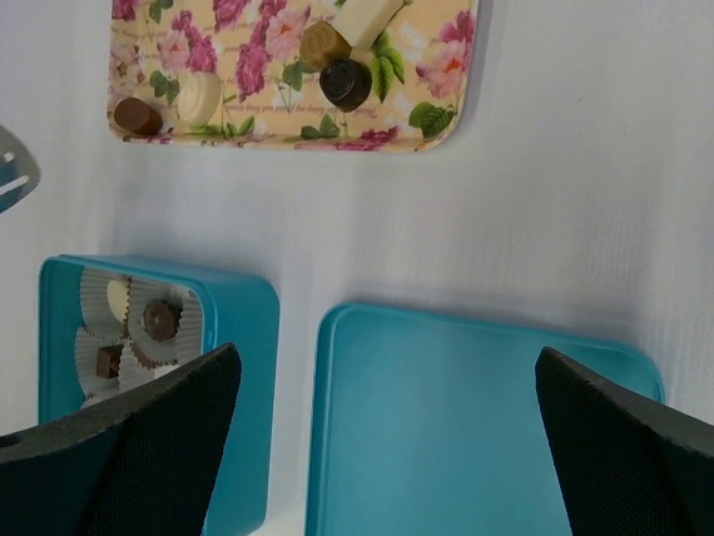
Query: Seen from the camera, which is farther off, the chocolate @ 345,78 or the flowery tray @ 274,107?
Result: The farther one is the flowery tray.
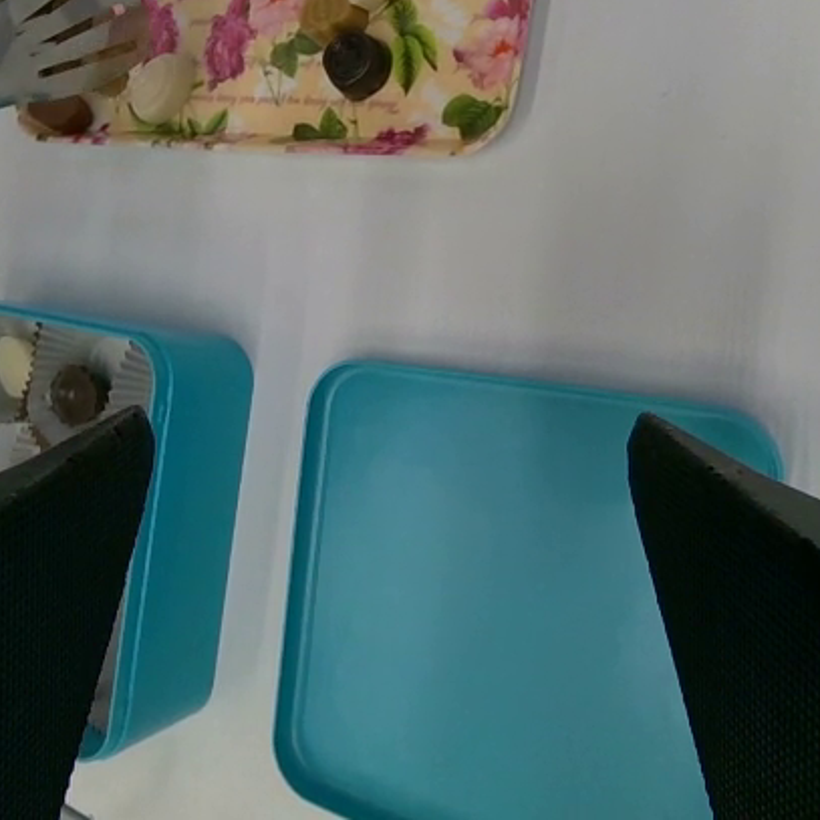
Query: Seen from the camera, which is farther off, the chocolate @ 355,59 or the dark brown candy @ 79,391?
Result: The farther one is the dark brown candy.
